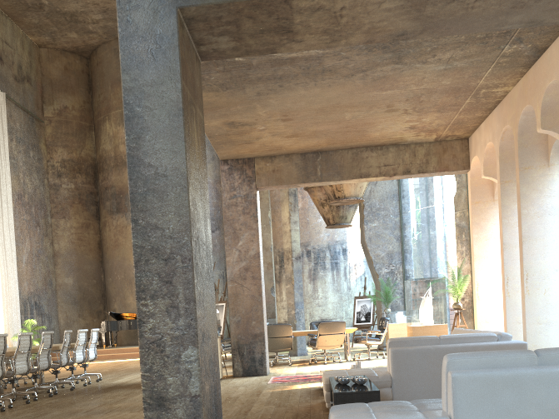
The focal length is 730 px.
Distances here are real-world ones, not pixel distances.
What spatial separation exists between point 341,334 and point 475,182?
4075mm

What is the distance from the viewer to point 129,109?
5.50 m

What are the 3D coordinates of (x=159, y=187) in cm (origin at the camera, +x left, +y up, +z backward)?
(87, 16, -540)

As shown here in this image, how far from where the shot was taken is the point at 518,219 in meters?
10.2

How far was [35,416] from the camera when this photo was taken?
329 inches

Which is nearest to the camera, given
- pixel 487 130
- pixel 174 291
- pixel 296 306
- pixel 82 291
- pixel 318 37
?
pixel 174 291

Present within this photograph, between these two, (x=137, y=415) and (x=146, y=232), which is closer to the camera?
(x=146, y=232)

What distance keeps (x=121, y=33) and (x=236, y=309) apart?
793cm

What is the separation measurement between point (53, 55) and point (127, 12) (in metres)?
24.3

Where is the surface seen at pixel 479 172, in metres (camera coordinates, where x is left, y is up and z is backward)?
(-3.38, 0.58, -13.08)

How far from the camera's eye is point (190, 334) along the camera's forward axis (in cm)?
524

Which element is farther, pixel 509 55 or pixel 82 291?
pixel 82 291

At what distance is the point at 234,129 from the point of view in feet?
37.2

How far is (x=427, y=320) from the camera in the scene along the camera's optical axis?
2998 cm

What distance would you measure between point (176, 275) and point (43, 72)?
2479 cm

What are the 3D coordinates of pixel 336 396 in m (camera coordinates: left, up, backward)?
(-0.46, -1.49, -5.78)

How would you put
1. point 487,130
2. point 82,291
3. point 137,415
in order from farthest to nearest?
point 82,291, point 487,130, point 137,415

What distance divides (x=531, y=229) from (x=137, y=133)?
20.9ft

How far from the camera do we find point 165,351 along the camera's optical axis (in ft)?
17.2

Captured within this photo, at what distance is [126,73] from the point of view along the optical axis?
5.54 m

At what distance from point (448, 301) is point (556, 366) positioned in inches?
972

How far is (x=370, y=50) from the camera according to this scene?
8.55 m

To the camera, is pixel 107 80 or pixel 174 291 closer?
pixel 174 291
